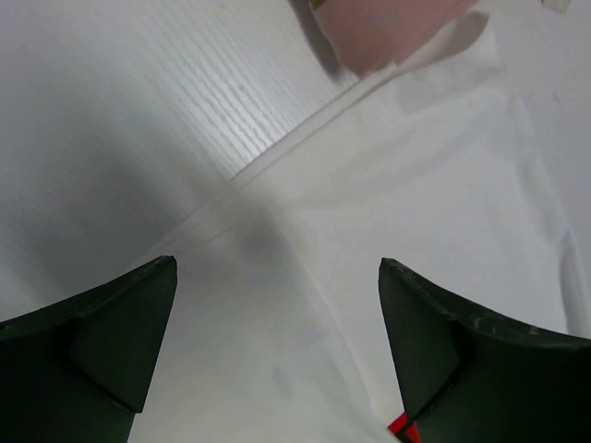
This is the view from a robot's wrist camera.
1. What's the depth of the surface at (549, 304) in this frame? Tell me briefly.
Roughly 0.308 metres from the viewpoint.
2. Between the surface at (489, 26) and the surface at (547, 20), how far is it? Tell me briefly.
Approximately 0.047 metres.
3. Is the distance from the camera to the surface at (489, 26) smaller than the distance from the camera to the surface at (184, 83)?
no
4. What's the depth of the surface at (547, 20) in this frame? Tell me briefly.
About 0.246 metres.
